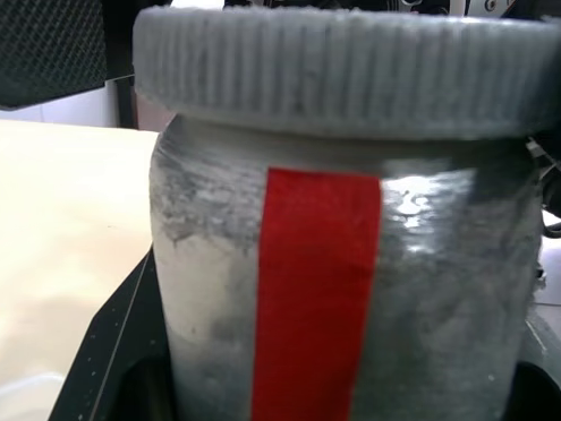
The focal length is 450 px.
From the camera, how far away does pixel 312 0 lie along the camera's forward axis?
0.11 m

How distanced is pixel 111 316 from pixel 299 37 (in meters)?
0.05

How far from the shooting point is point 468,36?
0.05 metres

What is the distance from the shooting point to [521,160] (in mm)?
63

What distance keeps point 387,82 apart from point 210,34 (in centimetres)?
2.2

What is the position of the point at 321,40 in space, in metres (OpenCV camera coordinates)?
(0.005, -0.019, 0.050)

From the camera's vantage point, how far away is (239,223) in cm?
5.9

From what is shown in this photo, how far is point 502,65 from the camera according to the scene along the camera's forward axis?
5.3cm

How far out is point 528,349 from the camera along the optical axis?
0.06 metres

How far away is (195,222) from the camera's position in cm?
6.0

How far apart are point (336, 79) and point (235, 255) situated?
0.083 ft

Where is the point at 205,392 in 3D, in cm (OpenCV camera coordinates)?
(-1.0, 2.4, 6.1)

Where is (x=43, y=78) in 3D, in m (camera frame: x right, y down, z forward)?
(-0.039, -0.022, 0.072)

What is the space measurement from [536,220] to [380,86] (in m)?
0.03

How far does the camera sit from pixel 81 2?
0.240ft

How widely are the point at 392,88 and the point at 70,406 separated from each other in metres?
0.05

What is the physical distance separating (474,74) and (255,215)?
0.03m

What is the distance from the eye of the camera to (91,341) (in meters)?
0.06
